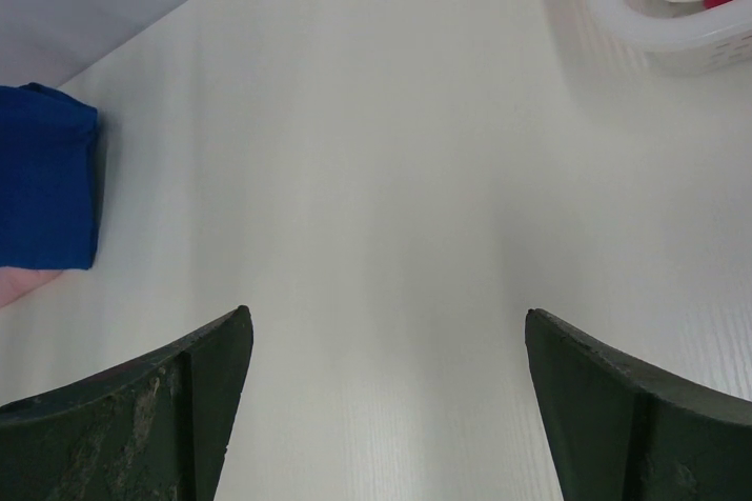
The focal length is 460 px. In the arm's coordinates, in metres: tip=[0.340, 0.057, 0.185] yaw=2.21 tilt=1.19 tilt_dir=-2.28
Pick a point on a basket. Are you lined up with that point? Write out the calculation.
Basket: at (722, 37)
Going straight down, the gripper lands at: (518, 347)
Offset right in the image ≈ 0.117 m
Offset up in the image ≈ 0.120 m
Image right, in the arm's axes = (cos(yaw), sin(yaw)) = (cos(2.21), sin(2.21)) = (-0.597, 0.803)
Image up, in the arm's axes = (-sin(yaw), cos(yaw)) = (-0.803, -0.597)
Move = offset right · image right + offset up · image up = 0.117 · (-0.597, 0.803) + 0.120 · (-0.803, -0.597) = (-0.166, 0.022) m
Goal = tip + move = (0.340, 0.057) + (-0.166, 0.022) = (0.174, 0.079) m
Length of the move = √((-0.166)² + 0.022²) = 0.167 m
Lined up (within 0.02 m)? 0.167 ≥ 0.02, so no
